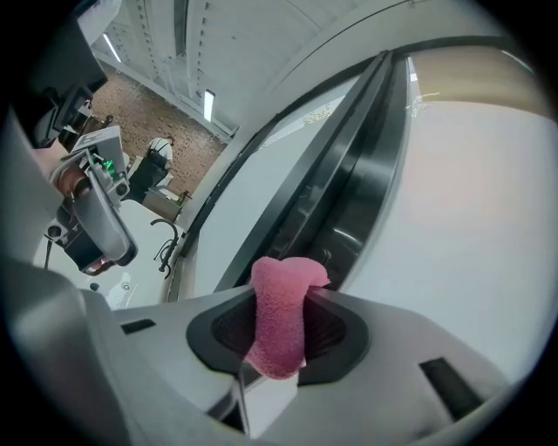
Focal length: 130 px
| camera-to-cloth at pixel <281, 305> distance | 0.079 meters |
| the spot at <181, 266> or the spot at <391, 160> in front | the spot at <391, 160> |
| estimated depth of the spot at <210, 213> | 1.545 meters |
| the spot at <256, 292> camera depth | 0.084 meters |
